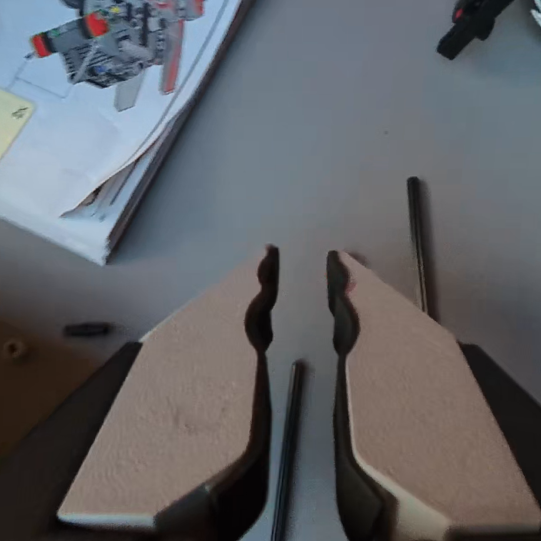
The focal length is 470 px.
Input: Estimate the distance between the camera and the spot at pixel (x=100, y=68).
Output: 8.6 inches
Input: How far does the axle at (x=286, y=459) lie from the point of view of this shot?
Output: 7.4 inches
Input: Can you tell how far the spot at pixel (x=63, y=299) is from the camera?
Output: 8.0 inches
